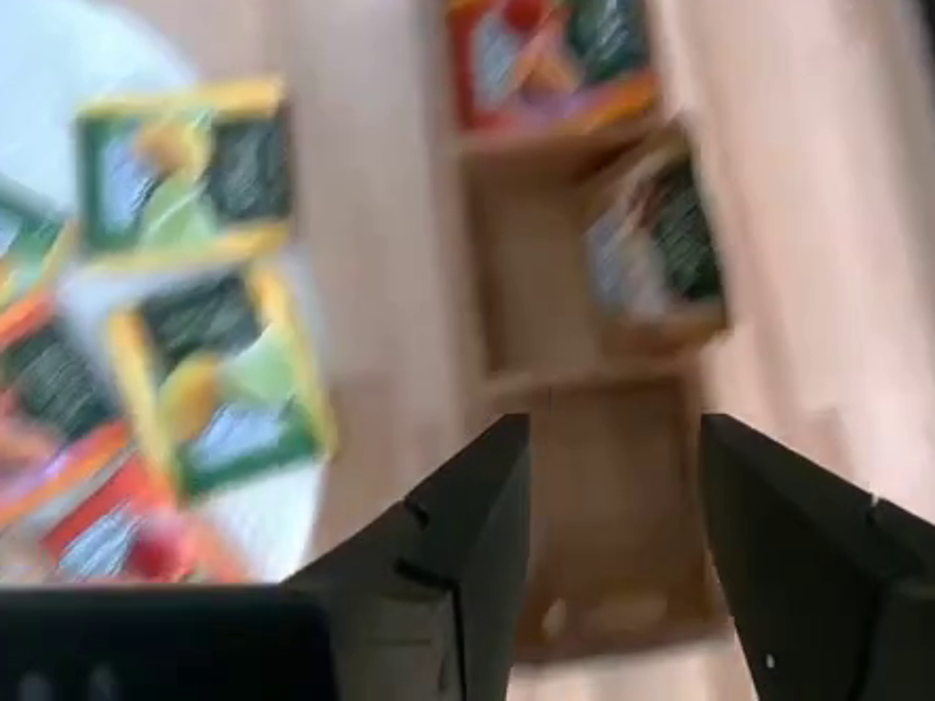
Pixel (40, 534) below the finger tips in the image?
yes
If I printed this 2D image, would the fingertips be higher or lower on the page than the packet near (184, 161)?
lower
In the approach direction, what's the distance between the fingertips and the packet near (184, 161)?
16.5 centimetres
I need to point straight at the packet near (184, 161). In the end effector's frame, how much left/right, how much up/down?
left: 15.3 centimetres; up: 2.3 centimetres
